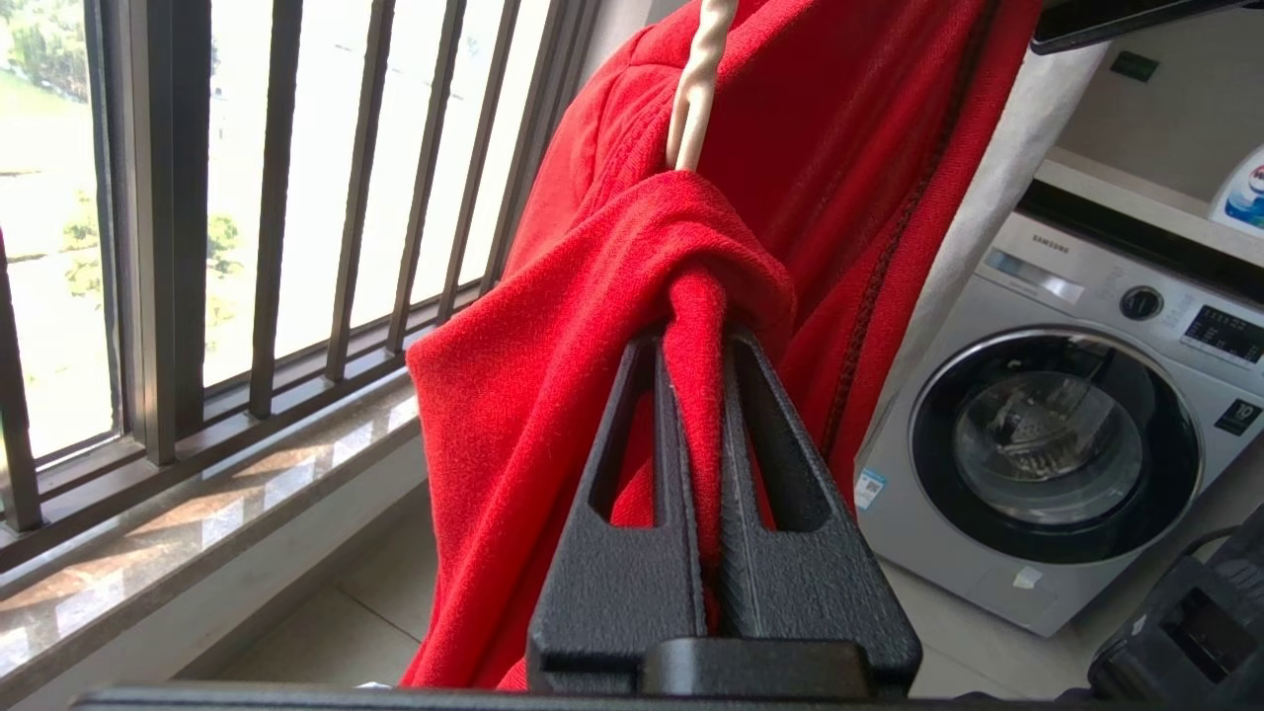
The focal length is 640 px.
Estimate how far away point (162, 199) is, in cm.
59.9
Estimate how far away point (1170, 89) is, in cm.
117.5
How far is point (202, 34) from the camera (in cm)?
57.8
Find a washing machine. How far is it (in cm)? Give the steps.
Pixel: (1072, 418)
Opposite edges: (980, 606), (1153, 266)
Apparent span = sqrt((1153 - 980)**2 + (606 - 266)**2) = 381 px
Actual span ~ 81.6 cm
Depth = focal length * actual span / apparent span = 640 * 81.6 / 381 = 137.1 cm
